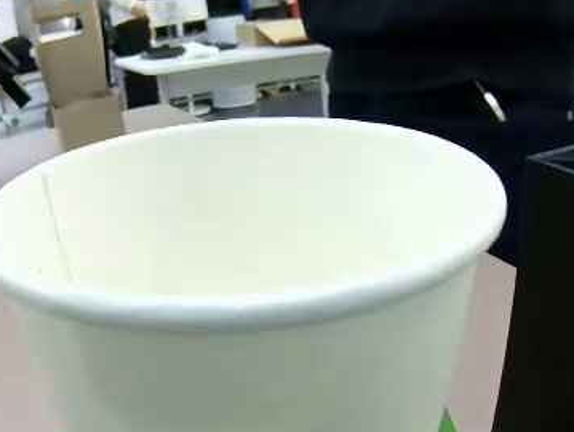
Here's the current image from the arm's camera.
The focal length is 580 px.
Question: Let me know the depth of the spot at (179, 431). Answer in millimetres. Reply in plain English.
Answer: That's 68 mm.

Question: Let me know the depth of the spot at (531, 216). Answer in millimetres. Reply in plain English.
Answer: That's 174 mm.

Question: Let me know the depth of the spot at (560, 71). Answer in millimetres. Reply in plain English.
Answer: That's 515 mm.

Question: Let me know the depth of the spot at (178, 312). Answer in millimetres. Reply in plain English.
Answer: That's 59 mm.

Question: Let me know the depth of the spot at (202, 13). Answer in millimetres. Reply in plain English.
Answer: That's 5425 mm.

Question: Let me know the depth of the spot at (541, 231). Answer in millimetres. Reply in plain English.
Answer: That's 171 mm.

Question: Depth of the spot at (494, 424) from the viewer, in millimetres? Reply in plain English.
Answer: Roughly 210 mm.

